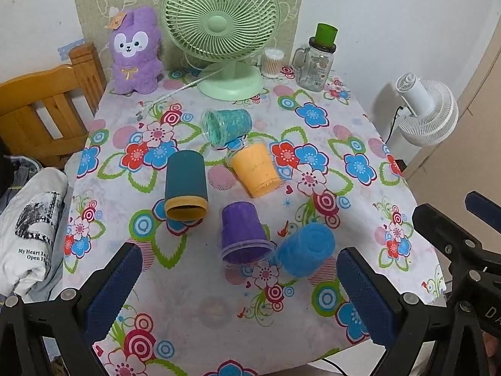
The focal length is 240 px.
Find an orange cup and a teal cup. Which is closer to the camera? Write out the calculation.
Orange cup: at (256, 169), depth: about 36.9 cm
Teal cup: at (228, 126), depth: about 41.8 cm
Comparison: 36.9 < 41.8
Answer: orange cup
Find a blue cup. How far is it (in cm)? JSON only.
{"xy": [306, 249], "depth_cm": 27.6}
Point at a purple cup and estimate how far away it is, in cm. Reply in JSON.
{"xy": [244, 232], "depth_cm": 29.8}
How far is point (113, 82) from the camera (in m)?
0.583
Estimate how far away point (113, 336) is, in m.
0.253
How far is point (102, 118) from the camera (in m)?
0.496
